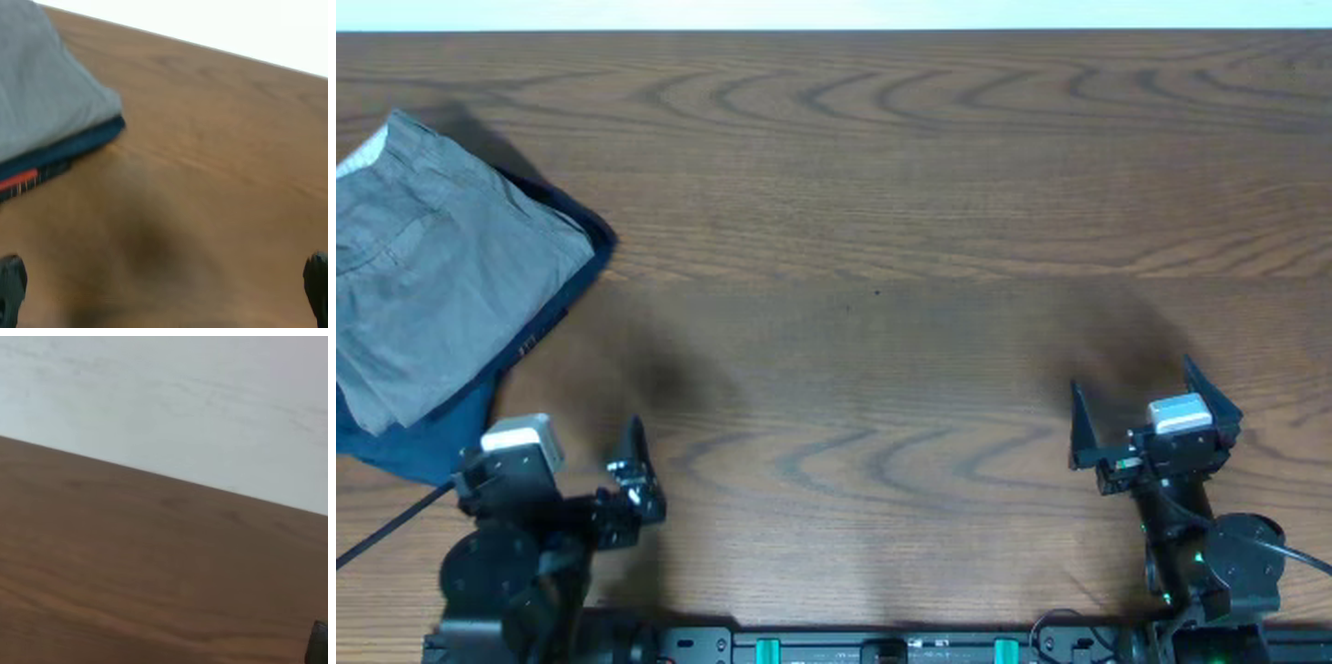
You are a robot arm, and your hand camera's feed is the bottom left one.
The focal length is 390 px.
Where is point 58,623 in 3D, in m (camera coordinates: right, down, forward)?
(-0.086, 0.101, 0.302)

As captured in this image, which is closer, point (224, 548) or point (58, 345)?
point (224, 548)

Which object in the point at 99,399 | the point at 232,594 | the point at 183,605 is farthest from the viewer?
the point at 99,399

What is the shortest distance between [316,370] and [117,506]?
311mm

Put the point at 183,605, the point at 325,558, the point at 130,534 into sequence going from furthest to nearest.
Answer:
the point at 325,558 → the point at 130,534 → the point at 183,605

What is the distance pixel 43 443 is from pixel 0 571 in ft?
1.001

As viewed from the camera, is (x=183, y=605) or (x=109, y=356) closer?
(x=183, y=605)

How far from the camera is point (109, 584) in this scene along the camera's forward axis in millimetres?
359

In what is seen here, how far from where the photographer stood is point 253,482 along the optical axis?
0.596 metres

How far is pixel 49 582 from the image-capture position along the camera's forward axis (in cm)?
34.0

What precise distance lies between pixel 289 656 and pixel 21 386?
494mm

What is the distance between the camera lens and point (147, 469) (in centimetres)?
60.0

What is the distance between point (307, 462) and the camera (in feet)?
1.892

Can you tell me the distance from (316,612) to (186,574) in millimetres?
135

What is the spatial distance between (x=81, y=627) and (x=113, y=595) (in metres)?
0.050

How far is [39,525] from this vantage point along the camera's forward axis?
16.22 inches

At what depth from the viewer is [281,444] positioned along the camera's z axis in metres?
0.569

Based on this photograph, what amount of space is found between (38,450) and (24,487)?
4.81 inches

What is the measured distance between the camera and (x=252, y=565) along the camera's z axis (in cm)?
45.2

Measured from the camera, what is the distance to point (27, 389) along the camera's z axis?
562 mm

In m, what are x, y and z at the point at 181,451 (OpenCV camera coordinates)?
(0.024, -0.072, 0.584)

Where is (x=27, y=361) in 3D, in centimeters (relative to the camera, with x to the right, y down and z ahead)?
(-19.9, -20.2, 54.5)

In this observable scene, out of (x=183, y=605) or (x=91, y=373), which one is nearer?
(x=183, y=605)
